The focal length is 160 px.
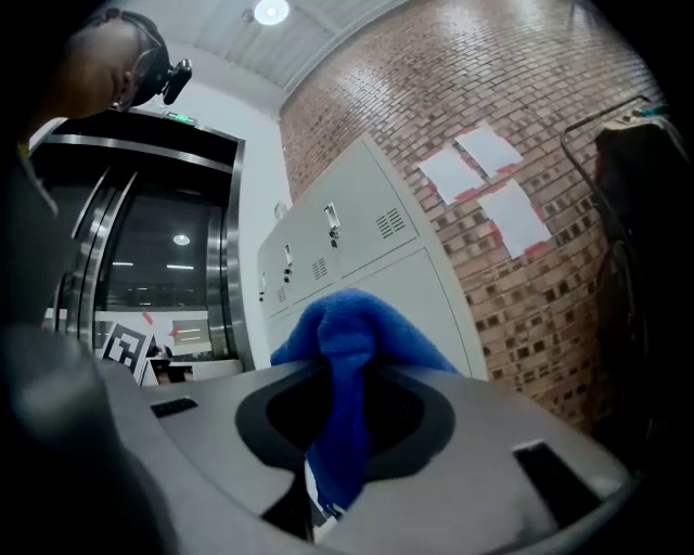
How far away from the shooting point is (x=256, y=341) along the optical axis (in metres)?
0.77

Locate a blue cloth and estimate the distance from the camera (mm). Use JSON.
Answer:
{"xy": [347, 358], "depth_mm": 89}

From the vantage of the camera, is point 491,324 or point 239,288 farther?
point 239,288

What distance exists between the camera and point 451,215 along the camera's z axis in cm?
64.8

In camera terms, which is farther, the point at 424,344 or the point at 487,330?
the point at 487,330

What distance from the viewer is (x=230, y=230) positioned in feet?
2.94

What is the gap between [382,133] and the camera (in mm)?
880

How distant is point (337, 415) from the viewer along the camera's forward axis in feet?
0.28

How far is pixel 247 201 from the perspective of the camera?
3.617ft

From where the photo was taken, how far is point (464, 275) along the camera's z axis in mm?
613

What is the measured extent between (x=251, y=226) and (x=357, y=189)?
0.92m

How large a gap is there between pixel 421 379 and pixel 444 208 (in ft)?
2.68

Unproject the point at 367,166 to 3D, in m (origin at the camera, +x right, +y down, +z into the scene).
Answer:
(0.059, -0.342, 0.456)

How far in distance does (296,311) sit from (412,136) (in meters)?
1.14

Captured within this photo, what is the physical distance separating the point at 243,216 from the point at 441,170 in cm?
127.1

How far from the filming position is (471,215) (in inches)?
23.39

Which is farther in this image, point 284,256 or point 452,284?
point 284,256

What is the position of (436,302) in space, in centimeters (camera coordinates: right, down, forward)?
(19.0, 6.0, 32.6)
